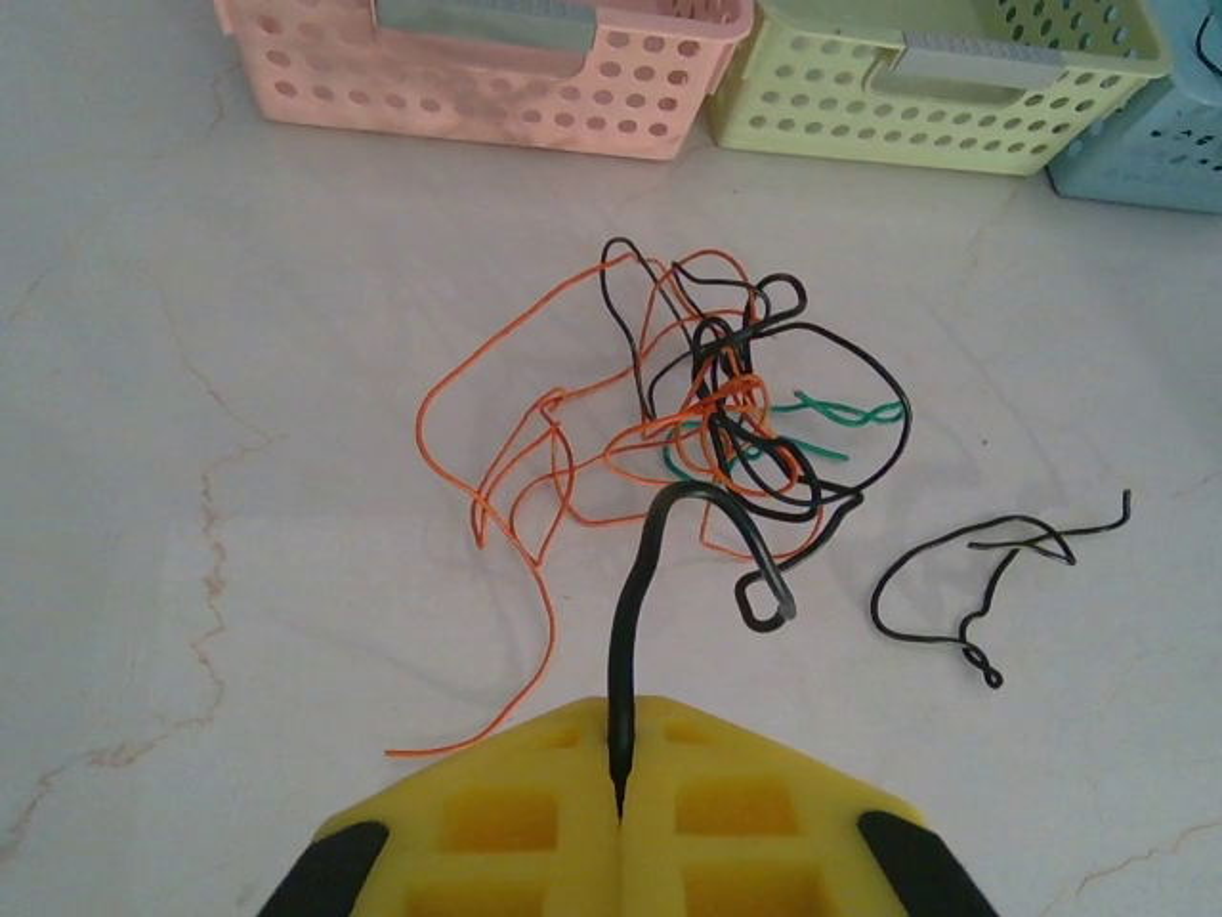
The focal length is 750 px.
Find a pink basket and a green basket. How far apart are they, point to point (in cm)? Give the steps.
Pink basket: at (325, 67), depth ≈ 29.7 cm
Green basket: at (951, 85), depth ≈ 34.2 cm
Offset in the image plane ≈ 27.1 cm
Depth offset = 34.2 - 29.7 = 4.5 cm
Distance = sqrt(offset in the image plane^2 + depth offset^2) = sqrt(27.1^2 + 4.5^2) = 27.5 cm
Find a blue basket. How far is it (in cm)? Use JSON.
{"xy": [1152, 153], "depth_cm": 38.4}
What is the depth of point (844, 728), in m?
0.281
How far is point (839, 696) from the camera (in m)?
0.285
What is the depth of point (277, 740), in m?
0.240
